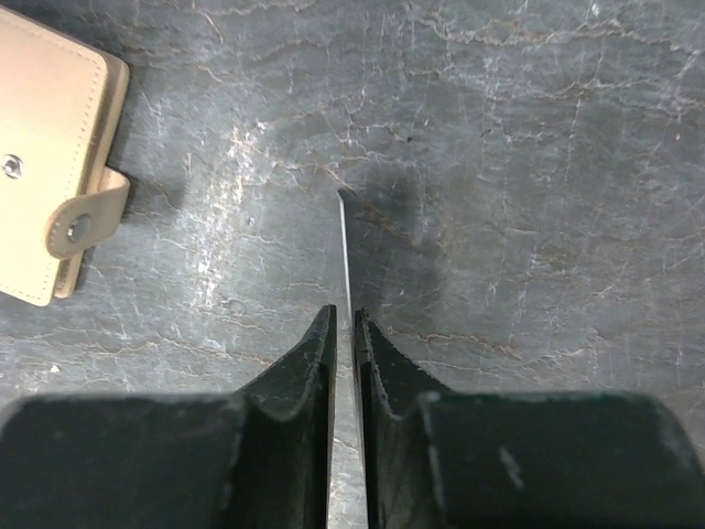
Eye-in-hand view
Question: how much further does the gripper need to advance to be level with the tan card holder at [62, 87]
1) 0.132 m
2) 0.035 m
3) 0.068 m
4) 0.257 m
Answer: 3) 0.068 m

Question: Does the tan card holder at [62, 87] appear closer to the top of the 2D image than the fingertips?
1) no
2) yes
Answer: 2) yes

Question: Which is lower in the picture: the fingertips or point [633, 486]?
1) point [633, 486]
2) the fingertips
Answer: 1) point [633, 486]

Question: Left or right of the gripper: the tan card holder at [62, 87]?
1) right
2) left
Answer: 2) left

